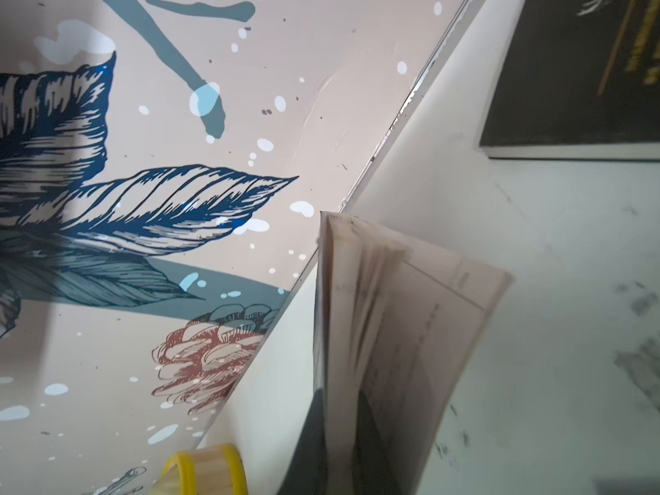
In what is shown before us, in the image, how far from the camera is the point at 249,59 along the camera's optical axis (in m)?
0.227

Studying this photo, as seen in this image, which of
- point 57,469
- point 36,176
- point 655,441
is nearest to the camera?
point 655,441

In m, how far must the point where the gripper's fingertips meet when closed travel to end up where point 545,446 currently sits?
0.101

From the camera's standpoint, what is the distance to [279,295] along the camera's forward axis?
1.267 ft

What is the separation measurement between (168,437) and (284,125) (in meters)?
0.558

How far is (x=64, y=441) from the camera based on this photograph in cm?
43.8

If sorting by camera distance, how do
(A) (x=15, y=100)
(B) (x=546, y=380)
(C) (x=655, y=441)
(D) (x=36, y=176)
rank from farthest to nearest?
(D) (x=36, y=176), (A) (x=15, y=100), (B) (x=546, y=380), (C) (x=655, y=441)

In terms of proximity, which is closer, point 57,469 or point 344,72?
point 344,72

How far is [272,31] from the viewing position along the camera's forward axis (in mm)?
220

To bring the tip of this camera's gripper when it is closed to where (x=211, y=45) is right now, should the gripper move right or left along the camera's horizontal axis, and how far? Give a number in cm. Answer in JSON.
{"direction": "left", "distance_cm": 9.5}

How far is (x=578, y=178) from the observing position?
13.2 cm

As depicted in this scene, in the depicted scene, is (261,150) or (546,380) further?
(261,150)

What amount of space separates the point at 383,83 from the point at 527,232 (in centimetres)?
19.1

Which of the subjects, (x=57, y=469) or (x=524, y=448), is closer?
(x=524, y=448)

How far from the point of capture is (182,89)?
0.746 ft

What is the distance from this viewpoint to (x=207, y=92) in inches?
9.17

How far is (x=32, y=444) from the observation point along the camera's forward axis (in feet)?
1.385

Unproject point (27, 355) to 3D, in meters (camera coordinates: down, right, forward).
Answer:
(0.116, -0.349, 0.333)

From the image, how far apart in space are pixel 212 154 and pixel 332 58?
13.6 cm

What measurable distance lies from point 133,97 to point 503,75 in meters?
0.265

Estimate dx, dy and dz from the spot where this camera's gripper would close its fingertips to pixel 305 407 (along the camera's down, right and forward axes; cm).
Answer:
(9.2, -2.7, 17.1)

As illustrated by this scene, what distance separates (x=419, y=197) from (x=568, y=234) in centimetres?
9.7

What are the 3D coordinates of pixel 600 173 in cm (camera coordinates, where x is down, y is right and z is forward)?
(-3.3, 12.8, 12.6)

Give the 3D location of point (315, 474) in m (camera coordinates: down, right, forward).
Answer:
(0.047, -0.003, 0.063)

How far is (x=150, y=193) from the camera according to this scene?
268 millimetres

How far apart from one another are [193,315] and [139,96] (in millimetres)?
245

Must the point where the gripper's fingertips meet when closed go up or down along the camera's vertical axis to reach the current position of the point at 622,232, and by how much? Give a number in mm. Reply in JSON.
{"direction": "up", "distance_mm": 56}
